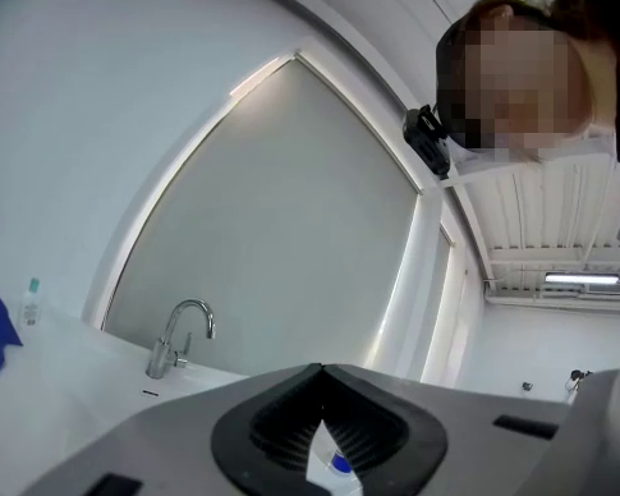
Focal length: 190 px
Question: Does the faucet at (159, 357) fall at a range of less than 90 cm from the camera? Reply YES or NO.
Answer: YES.

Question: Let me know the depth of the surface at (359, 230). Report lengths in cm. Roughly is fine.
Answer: Around 123 cm.

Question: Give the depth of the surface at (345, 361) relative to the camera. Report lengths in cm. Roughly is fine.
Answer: Around 109 cm.

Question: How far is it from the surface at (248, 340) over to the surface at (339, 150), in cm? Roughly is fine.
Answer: Around 121 cm.

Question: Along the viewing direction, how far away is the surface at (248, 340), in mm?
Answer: Around 770 mm.

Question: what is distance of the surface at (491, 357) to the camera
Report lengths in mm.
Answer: Around 2427 mm.

